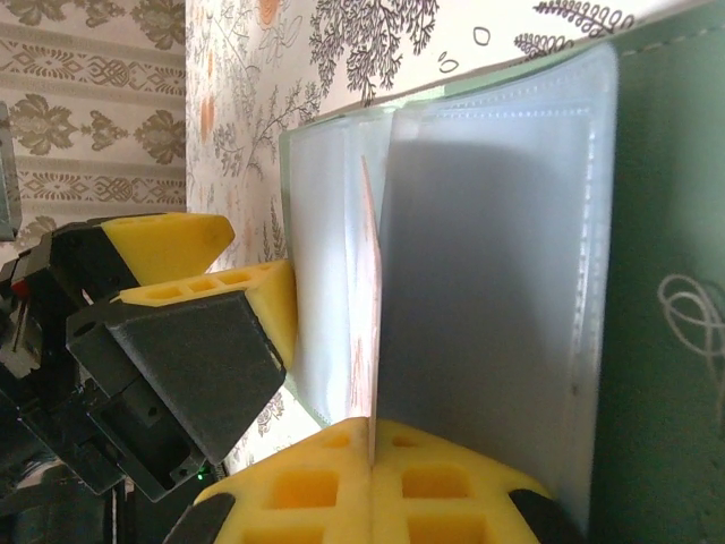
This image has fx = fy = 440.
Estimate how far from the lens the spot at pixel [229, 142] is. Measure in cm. It's roughly 29.8 cm from the lens.
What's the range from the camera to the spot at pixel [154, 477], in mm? That's 137 mm.
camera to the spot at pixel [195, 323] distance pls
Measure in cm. The camera is 12.8 cm from the spot at pixel [195, 323].
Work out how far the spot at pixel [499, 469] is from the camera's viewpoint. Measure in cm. It's 6.8 cm away.
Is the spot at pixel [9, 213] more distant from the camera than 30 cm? No
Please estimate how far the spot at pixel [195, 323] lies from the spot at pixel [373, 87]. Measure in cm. I get 8.4 cm.
